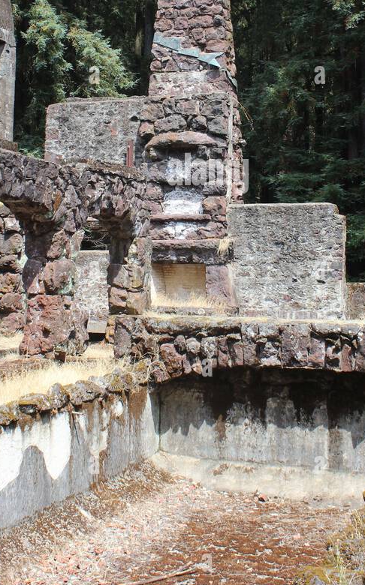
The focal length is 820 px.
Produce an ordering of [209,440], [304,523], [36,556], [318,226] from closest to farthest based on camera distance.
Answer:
[36,556] → [304,523] → [209,440] → [318,226]

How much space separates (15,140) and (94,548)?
788 inches

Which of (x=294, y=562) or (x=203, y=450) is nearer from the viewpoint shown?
(x=294, y=562)

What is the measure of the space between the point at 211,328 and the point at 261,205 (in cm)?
655

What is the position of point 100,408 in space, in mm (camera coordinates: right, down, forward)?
(-853, 1195, 8784)

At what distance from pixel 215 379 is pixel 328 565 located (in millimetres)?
5284

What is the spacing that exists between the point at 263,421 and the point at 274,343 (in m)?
0.97

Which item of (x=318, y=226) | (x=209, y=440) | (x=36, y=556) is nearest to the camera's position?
(x=36, y=556)

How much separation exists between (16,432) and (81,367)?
8.29ft

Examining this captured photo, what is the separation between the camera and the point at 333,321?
31.1 feet

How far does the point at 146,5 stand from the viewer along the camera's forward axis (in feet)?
90.7

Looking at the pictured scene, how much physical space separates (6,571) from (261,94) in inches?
669

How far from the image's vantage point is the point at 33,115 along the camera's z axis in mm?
25784

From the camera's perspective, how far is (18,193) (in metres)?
10.7

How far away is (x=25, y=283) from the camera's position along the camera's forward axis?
11652 millimetres

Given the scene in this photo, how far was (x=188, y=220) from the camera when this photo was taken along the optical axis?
625 inches

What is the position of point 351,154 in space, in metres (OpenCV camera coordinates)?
(4.57, -3.71, 21.90)

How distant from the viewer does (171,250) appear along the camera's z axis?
15.9m

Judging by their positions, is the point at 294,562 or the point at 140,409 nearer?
the point at 294,562

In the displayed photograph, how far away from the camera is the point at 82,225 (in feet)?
39.4

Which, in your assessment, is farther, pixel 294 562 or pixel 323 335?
pixel 323 335

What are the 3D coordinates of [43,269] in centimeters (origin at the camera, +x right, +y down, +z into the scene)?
(-191, -32, 1150)

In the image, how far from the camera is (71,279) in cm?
1181
